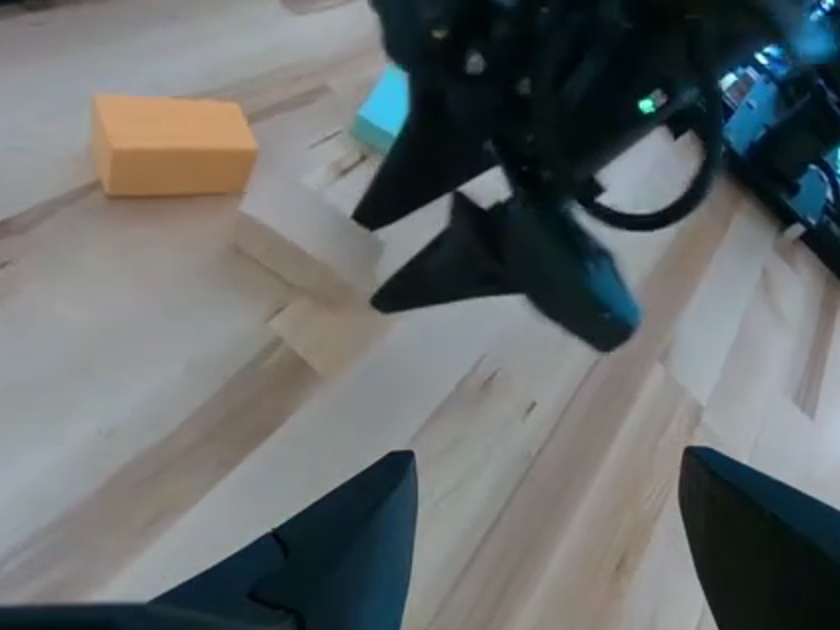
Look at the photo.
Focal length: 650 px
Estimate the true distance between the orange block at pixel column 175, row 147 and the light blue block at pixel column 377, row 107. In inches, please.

5.3

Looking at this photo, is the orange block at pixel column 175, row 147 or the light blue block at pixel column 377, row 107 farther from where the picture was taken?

light blue block

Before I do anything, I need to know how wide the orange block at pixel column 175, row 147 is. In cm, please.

4.2

